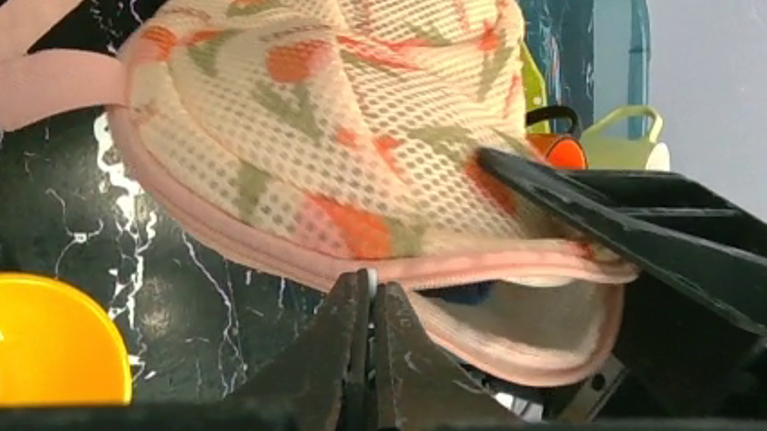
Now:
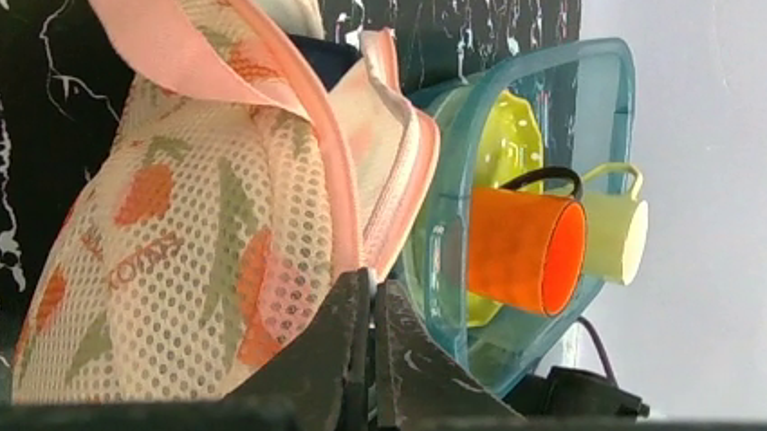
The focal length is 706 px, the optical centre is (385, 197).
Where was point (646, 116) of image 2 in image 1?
[672, 58]
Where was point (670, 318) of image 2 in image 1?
hidden
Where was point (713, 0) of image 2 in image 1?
out of view
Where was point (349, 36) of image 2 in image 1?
out of view
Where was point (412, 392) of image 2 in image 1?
on the gripper
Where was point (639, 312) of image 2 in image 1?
hidden
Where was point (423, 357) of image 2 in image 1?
on the gripper
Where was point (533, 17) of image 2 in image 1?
out of view
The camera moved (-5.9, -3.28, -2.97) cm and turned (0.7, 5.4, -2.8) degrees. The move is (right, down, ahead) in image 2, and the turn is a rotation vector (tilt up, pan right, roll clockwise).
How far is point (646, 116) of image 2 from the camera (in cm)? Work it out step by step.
Same point in image 1: (672, 58)
Lens distortion: small
With the camera's turn undone = (672, 58) rotated by (-0.7, -5.4, 2.8) degrees = (603, 83)
Shift in x = 603 - 646 = -43 px
Pixels from centre = 603 - 385 = 218 px
Depth = (focal length * move right - pixels from centre * move ahead) / shift = (706 * (-5.9) - 218 * (-2.97)) / (-43) = (-4165.4 - (-647.46)) / (-43) = -3517.94 / (-43) = 81.8 cm
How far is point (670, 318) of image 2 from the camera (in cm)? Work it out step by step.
Same point in image 1: hidden, so can't triangulate
Depth by eye: about 86.8 cm
